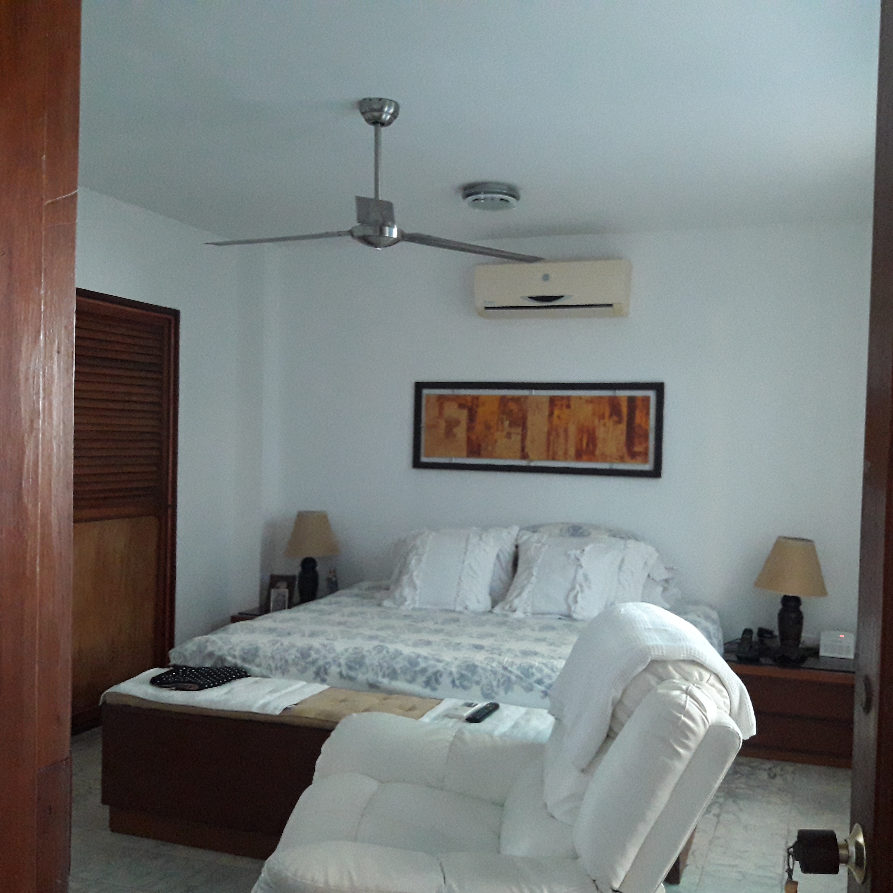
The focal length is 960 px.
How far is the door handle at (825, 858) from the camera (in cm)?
108.0
